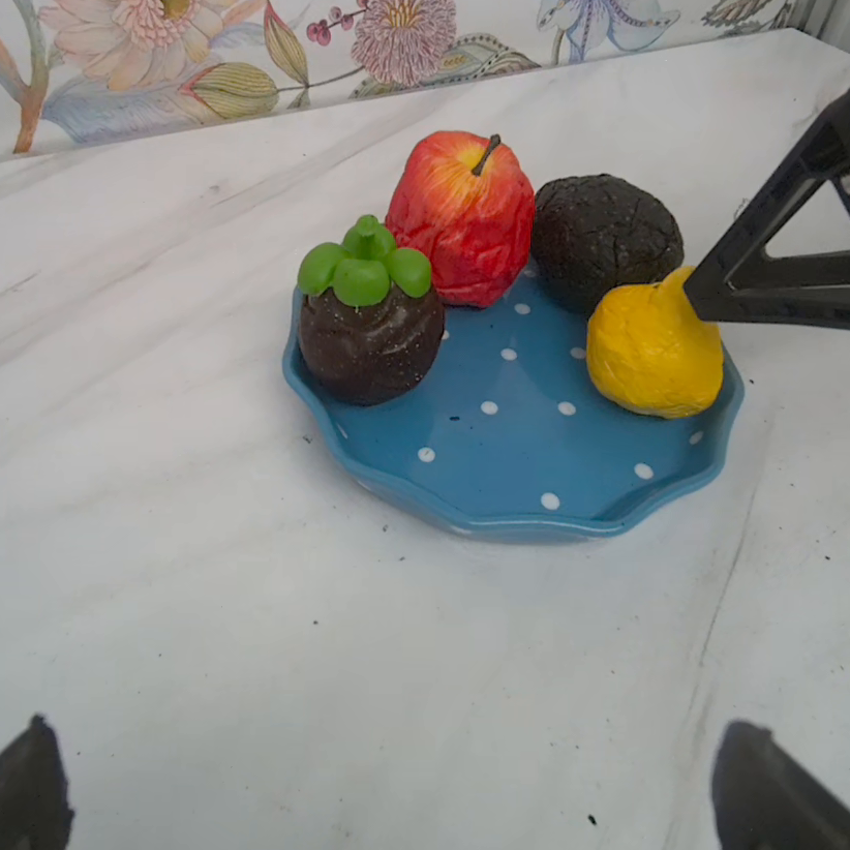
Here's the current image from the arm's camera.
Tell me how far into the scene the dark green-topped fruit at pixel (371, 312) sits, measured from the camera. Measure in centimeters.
25.8 cm.

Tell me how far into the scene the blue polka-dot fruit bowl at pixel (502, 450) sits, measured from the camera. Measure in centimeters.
27.9 cm.

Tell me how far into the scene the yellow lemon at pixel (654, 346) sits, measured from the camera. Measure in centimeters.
26.2 cm.

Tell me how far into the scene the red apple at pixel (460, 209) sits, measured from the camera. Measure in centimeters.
29.1 cm.

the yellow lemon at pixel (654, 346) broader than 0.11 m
No.

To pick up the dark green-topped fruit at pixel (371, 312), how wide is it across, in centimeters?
5.7 cm.

